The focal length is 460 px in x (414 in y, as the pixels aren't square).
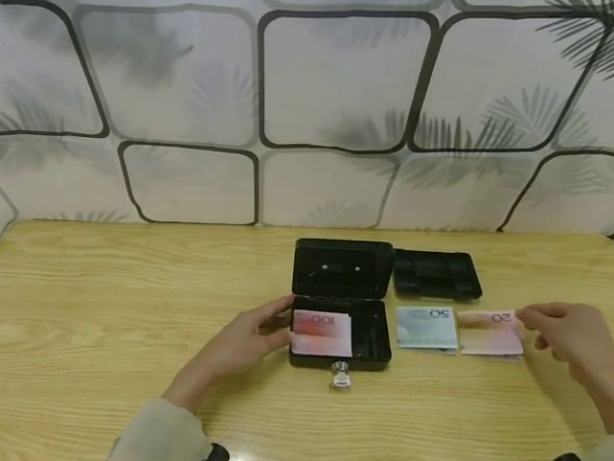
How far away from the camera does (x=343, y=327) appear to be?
0.61 meters

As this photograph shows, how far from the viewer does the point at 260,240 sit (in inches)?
29.15

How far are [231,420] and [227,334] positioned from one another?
0.360 feet

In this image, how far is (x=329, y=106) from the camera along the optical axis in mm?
560

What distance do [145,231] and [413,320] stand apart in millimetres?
438

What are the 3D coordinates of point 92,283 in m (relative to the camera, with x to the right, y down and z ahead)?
(-0.305, 0.084, 0.639)

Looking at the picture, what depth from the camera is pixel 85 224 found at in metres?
0.72

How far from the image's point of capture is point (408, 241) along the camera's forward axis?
724 millimetres

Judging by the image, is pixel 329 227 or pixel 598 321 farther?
pixel 329 227

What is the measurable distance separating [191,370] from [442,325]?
33.3 cm

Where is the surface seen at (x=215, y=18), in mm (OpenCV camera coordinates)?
(-95, -245, 466)

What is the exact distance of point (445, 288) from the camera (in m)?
0.67

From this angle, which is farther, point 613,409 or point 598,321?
point 598,321

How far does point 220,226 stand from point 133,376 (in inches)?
11.34

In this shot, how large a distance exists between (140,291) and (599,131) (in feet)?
2.17

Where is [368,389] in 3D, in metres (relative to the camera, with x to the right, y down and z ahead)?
(0.073, 0.211, 0.564)

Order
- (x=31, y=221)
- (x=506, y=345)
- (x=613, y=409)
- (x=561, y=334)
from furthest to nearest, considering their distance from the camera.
(x=31, y=221) → (x=506, y=345) → (x=561, y=334) → (x=613, y=409)

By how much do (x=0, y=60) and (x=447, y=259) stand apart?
0.65m

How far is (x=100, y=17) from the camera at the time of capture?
17.90 inches

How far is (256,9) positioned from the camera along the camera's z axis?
455mm

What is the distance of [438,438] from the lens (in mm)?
532

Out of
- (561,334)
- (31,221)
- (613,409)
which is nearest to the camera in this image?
(613,409)

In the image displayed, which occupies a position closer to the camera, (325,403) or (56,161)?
(325,403)
